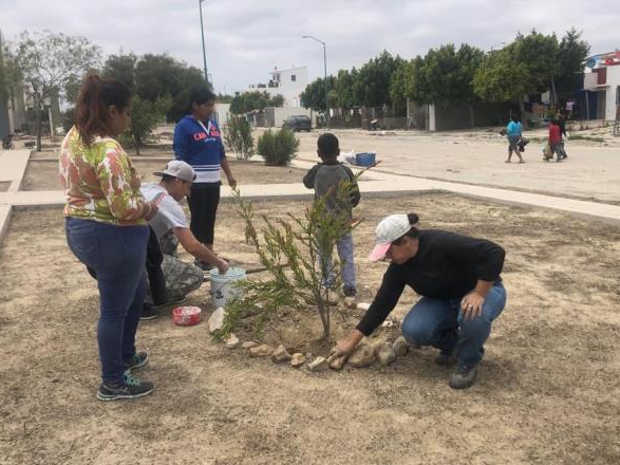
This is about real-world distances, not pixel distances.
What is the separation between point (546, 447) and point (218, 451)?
1441mm

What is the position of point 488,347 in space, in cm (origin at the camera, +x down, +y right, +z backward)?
(71, 111, -401)

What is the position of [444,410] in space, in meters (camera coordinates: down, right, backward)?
(0.88, 0.66, -3.19)

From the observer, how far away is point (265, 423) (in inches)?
123

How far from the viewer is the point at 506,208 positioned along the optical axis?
9.89 meters

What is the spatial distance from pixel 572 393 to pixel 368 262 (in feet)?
10.7

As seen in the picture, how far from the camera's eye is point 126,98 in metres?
3.06

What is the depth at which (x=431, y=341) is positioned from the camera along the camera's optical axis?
11.9 ft

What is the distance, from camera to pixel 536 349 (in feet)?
13.0

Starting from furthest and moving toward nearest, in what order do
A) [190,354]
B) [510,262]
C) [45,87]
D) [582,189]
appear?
[45,87], [582,189], [510,262], [190,354]

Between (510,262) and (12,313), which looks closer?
(12,313)

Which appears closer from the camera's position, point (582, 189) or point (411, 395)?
point (411, 395)

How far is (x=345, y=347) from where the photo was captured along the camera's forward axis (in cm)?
359

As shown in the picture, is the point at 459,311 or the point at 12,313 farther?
the point at 12,313

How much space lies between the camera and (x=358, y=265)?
6.26 meters

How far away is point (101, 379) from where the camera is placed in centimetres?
362

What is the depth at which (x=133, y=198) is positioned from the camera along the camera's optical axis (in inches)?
117

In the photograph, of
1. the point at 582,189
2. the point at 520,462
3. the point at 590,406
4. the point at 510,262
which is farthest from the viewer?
the point at 582,189

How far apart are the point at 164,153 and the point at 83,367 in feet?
77.1

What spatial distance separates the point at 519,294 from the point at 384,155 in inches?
810

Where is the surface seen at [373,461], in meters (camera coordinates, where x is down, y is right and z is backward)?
(0.97, 0.27, -2.76)

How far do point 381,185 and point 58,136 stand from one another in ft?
147

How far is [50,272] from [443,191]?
7.53m
